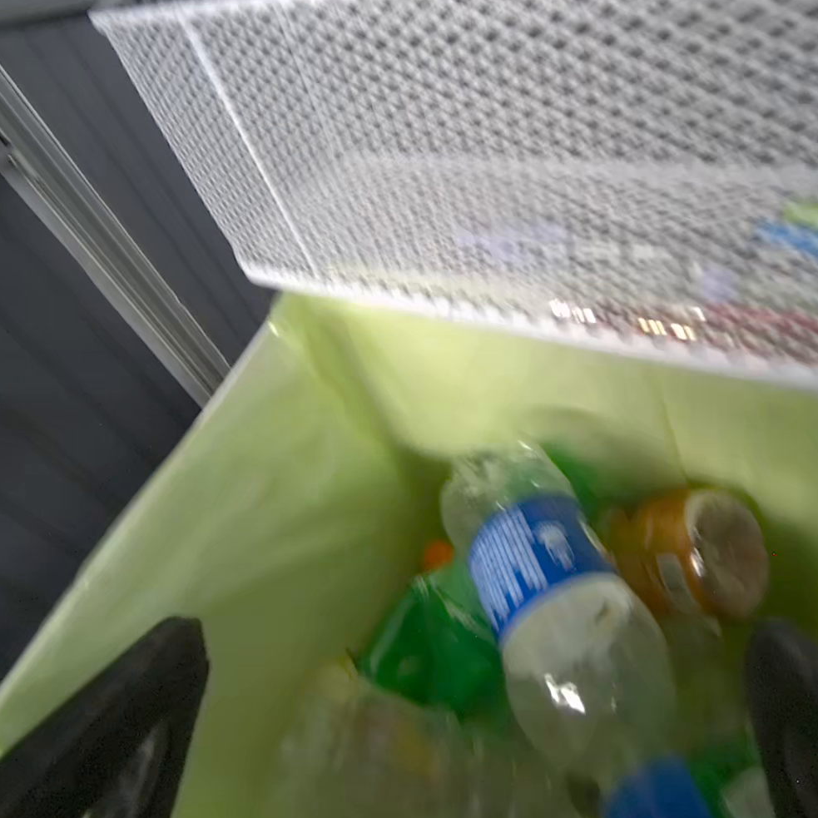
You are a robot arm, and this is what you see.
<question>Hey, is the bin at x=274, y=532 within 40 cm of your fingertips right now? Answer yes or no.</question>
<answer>Yes.</answer>
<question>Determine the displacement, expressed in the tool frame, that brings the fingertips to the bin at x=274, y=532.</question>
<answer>Left by 9.6 cm; down by 11.8 cm; forward by 14.3 cm.</answer>
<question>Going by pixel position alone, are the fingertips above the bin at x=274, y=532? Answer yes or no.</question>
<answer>No.</answer>
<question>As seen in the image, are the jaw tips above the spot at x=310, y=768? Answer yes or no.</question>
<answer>Yes.</answer>
